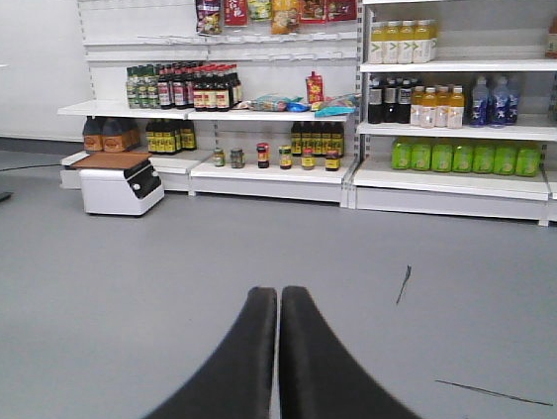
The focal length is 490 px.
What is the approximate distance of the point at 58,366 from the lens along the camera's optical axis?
5.029ft

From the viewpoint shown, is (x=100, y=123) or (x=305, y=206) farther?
(x=100, y=123)

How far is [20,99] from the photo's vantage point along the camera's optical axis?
3.577 metres

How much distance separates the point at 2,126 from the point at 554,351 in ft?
12.628

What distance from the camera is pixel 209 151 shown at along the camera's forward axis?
121.71 inches

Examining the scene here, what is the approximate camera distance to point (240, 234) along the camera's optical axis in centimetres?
232.5

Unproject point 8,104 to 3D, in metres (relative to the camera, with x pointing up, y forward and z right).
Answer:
(0.778, 3.633, -1.998)

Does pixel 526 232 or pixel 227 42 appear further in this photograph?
pixel 227 42

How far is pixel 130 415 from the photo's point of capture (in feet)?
4.371

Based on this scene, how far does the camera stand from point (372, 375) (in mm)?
1426

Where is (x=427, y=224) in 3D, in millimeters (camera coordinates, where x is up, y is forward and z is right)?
(-71, 2323, 706)

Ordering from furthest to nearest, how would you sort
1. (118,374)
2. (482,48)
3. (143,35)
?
(143,35) > (482,48) > (118,374)

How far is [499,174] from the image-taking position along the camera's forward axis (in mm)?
2422

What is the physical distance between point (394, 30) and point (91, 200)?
175.2 centimetres

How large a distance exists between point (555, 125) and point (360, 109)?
926 mm

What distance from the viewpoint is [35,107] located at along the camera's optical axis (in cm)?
356.5

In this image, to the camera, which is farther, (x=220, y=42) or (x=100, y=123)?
(x=100, y=123)

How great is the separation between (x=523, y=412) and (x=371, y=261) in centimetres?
84.2

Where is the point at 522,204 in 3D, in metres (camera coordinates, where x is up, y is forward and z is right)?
(0.023, 2.247, 1.113)

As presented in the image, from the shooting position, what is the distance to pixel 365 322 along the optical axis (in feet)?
5.421

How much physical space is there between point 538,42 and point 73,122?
2946mm

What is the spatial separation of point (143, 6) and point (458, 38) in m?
1.799

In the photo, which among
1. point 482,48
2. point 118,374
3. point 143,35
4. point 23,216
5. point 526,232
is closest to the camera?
point 118,374
